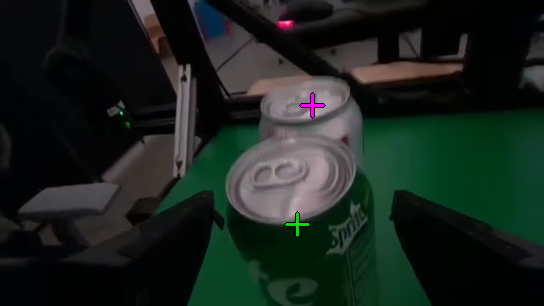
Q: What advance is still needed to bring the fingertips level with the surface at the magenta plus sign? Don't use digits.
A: three inches
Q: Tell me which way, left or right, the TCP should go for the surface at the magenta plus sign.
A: right
